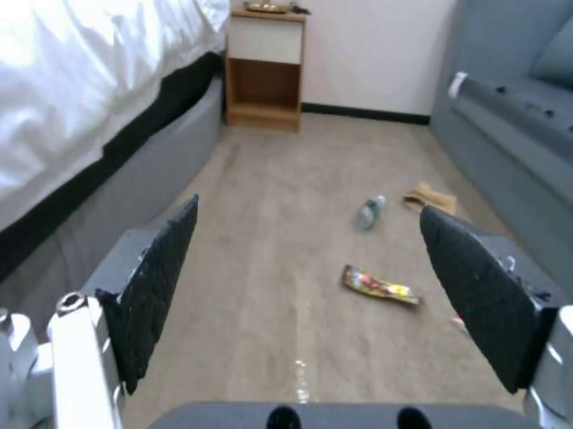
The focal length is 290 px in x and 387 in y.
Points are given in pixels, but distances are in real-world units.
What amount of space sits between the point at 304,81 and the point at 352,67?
0.973ft

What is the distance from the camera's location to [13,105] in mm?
402

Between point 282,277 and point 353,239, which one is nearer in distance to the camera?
point 282,277

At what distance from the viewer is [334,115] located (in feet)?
6.153

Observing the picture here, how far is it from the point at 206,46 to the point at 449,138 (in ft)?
4.155

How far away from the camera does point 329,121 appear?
179.3cm

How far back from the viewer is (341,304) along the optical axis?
0.769 m

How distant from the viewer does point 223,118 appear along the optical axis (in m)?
1.640

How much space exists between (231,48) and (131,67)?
2.889 feet

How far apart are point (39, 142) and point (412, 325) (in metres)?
0.812

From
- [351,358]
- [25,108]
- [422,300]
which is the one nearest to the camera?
[25,108]

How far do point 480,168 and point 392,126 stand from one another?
25.06 inches

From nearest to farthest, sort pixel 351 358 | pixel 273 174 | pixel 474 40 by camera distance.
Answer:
pixel 351 358
pixel 273 174
pixel 474 40

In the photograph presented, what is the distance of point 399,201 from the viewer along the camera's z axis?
3.832ft

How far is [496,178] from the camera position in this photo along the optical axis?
1.129m

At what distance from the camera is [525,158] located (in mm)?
967

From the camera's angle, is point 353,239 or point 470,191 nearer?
point 353,239

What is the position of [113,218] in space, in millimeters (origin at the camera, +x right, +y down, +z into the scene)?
(-464, 7, 779)

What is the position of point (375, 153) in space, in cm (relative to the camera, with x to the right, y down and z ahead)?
(45.7, -23.5, 148.3)

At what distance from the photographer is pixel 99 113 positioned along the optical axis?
57.5cm

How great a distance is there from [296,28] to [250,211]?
0.783 meters

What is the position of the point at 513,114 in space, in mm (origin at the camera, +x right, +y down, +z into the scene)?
(826, -276, 1051)

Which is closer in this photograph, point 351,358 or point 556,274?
point 351,358
